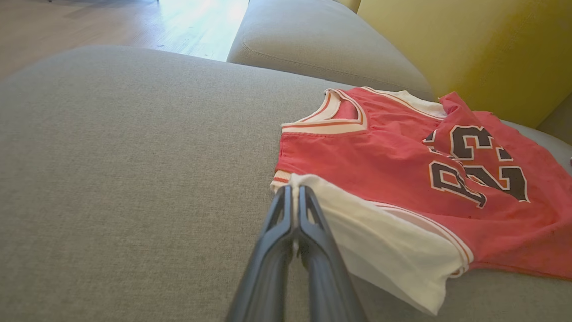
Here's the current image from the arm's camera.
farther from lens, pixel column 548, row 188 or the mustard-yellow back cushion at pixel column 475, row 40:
mustard-yellow back cushion at pixel column 475, row 40
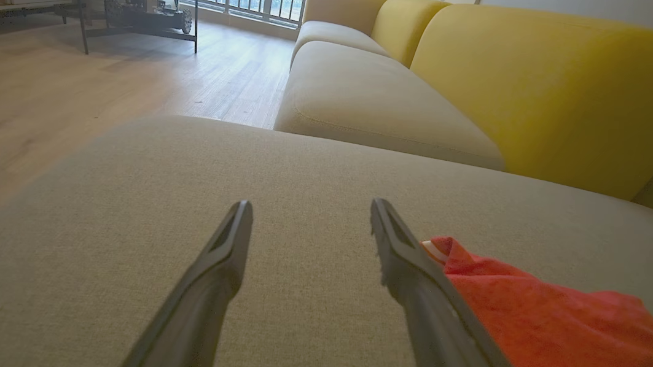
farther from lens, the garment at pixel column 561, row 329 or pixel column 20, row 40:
pixel column 20, row 40
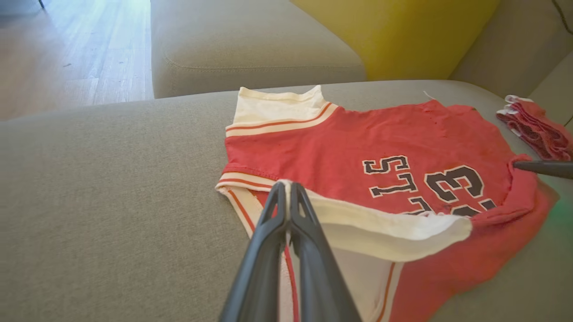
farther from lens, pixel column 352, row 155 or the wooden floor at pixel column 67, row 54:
wooden floor at pixel column 67, row 54
